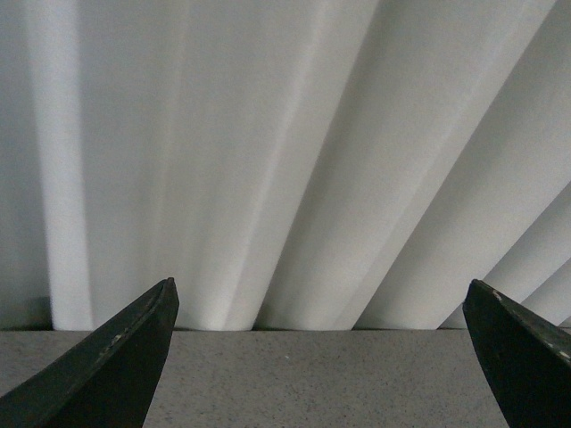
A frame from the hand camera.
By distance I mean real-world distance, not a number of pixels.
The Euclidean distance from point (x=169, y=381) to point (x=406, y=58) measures 42.0 cm.
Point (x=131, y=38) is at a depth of 26.0 cm.
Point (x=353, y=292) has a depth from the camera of 44.4 cm.
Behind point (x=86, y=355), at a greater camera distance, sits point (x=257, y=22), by 20.2 cm.
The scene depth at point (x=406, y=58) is 30.6 cm.
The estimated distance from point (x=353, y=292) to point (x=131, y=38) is 35.2 cm.
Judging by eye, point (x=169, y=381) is 41.3 cm from the camera.
